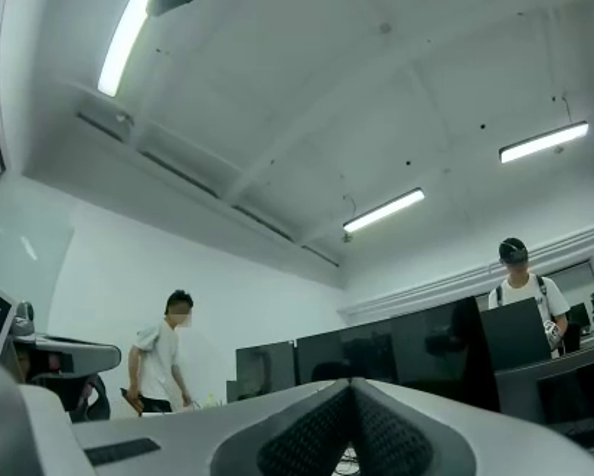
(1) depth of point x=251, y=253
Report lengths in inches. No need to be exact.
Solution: 133 in or so.
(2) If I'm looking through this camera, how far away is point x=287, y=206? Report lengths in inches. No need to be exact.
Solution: That's 147 in.
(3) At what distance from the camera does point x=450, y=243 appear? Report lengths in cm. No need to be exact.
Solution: I'd say 306 cm.
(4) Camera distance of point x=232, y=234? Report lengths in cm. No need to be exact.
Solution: The depth is 334 cm.
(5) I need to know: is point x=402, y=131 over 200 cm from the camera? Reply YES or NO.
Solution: YES.
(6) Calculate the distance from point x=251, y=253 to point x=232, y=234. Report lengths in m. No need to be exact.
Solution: Roughly 0.39 m.
